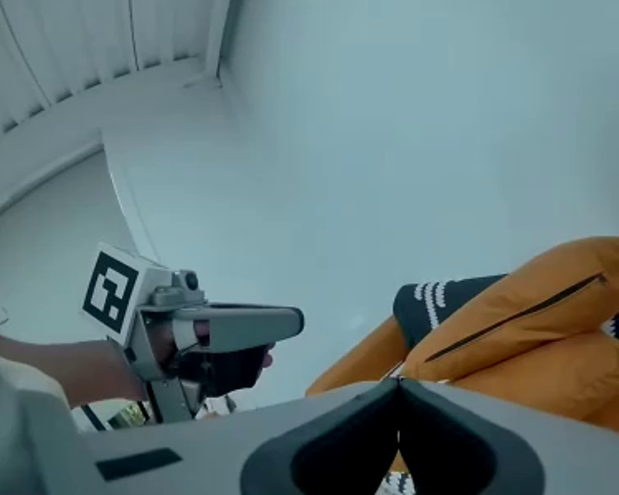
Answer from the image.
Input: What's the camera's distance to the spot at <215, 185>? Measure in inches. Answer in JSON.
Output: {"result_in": 70.0}
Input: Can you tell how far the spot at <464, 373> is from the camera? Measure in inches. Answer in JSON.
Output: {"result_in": 15.0}
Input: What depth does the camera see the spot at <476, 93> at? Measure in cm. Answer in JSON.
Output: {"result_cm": 52.3}
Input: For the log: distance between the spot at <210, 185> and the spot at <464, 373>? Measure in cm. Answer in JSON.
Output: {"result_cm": 182.0}
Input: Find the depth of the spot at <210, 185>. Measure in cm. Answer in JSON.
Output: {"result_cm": 176.9}
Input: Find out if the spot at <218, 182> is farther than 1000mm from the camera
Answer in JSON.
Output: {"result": true}
